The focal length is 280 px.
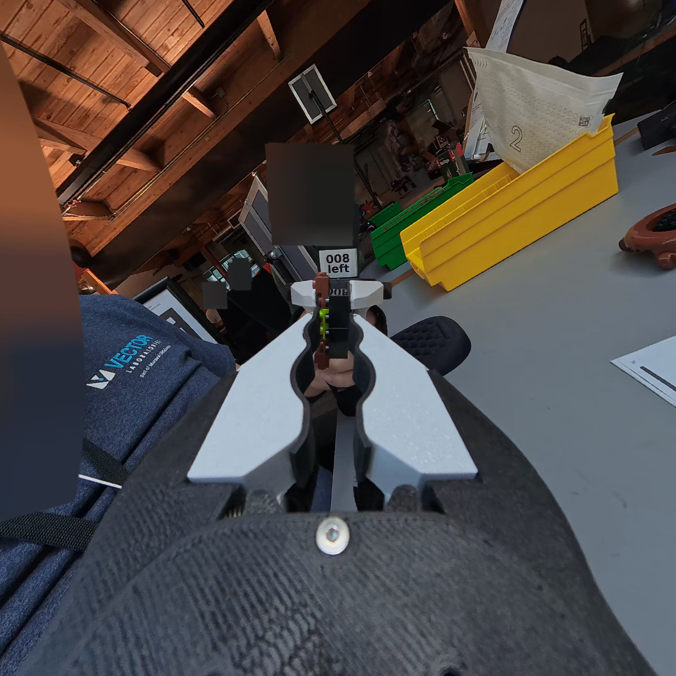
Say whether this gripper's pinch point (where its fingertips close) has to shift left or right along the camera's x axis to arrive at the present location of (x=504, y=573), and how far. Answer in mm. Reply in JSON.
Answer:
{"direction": "right", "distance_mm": 28}

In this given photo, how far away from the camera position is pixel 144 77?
10.754ft

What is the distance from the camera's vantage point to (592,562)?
0.137 meters

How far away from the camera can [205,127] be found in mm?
4435

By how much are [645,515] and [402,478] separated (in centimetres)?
16.4

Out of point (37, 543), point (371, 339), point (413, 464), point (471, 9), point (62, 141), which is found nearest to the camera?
point (413, 464)

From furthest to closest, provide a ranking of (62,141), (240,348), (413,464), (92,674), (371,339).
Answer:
(62,141)
(240,348)
(371,339)
(413,464)
(92,674)

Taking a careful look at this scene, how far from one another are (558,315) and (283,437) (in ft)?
1.050

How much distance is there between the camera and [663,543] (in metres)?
0.129

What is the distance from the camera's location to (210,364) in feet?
1.275

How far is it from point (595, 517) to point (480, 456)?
5.79 inches

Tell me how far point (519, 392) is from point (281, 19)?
18.800 ft

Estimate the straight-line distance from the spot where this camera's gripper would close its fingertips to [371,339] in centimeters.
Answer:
4.8

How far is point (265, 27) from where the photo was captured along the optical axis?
3400mm

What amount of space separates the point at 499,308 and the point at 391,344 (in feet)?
1.018

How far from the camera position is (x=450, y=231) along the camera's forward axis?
16.93 inches

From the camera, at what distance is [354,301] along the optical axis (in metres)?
0.158

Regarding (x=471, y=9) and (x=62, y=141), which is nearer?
(x=62, y=141)

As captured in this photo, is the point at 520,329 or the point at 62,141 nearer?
the point at 520,329

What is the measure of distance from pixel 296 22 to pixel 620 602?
588.0 centimetres

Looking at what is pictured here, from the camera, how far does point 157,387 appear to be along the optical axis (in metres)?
0.276

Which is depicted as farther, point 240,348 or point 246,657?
point 240,348

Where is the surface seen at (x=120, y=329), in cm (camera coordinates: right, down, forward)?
(-23.9, -1.0, 31.2)

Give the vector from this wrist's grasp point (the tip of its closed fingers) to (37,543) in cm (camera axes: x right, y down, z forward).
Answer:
(-17.0, 13.1, 0.9)

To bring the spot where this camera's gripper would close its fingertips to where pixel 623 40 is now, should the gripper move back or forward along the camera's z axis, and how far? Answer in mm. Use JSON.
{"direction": "forward", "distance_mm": 1420}

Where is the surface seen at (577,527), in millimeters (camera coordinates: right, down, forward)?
(127, 101, 150)

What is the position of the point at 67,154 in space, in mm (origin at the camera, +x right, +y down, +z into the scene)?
(-3320, -2260, 3485)
